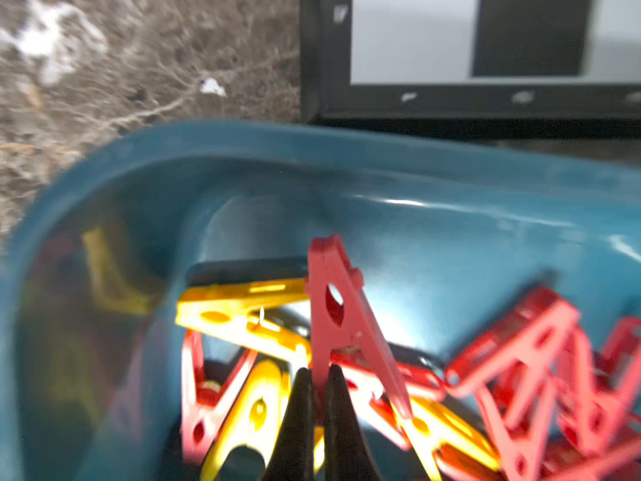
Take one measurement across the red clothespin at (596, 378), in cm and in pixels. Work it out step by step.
Real size ≈ 5.8 cm
Opposite edges: (566, 437), (628, 317)
Size in pixels = sqrt((628 - 566)^2 + (437 - 317)^2) = 135 px
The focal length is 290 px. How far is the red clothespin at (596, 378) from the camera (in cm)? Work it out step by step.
Depth = focal length * real size / size in pixels = 290 * 5.8 / 135 = 12.5 cm
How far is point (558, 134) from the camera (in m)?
0.085
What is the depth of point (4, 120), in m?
0.114
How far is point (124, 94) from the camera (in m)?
0.111
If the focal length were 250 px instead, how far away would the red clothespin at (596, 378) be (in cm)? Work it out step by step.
Depth = focal length * real size / size in pixels = 250 * 5.8 / 135 = 10.7 cm
